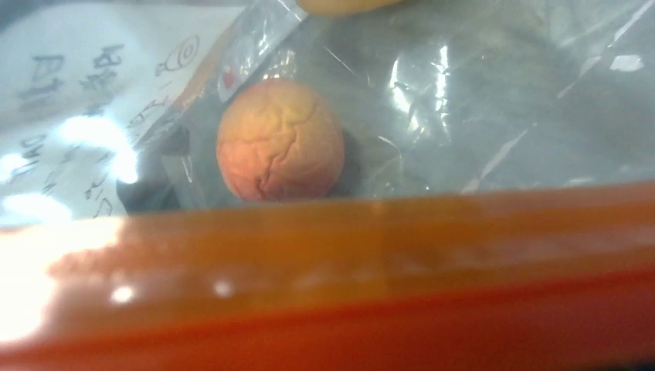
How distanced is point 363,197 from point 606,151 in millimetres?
103

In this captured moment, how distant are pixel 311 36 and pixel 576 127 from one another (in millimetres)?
160

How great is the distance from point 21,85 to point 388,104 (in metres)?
0.165

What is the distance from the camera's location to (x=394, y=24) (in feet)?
0.586

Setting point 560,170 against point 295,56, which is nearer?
point 560,170

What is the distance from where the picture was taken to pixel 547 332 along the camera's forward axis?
0.039 metres

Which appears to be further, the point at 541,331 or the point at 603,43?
the point at 603,43

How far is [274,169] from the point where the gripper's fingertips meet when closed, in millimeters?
32

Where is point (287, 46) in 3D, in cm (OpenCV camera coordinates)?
(-3.2, -9.5, 23.2)

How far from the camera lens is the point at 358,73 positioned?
0.190 m

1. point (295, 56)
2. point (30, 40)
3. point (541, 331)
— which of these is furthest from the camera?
point (295, 56)

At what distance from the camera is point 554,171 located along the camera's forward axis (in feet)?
0.411

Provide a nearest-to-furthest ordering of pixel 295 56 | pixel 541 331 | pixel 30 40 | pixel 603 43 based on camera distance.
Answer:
pixel 541 331 → pixel 603 43 → pixel 30 40 → pixel 295 56

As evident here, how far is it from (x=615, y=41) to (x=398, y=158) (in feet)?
0.305

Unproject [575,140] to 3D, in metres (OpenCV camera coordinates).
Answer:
(0.089, -0.016, 0.122)

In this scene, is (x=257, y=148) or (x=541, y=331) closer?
(x=541, y=331)

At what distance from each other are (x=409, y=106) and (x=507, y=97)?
0.147ft

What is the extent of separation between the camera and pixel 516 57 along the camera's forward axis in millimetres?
138

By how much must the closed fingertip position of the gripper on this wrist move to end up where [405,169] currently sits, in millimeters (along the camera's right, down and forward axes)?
(41, -26, 16)

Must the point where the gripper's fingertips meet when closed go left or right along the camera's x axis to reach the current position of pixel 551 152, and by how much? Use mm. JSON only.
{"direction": "right", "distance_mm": 89}

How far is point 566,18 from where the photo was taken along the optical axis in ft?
0.420

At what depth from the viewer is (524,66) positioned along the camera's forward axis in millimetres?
136

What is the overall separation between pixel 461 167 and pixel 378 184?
43mm

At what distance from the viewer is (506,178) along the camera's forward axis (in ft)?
0.445

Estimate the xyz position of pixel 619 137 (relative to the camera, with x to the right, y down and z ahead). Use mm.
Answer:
(98, -16, 114)

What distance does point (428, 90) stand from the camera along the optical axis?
162 mm

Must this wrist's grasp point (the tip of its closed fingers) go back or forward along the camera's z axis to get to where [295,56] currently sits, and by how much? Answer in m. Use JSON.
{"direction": "forward", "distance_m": 0.077}
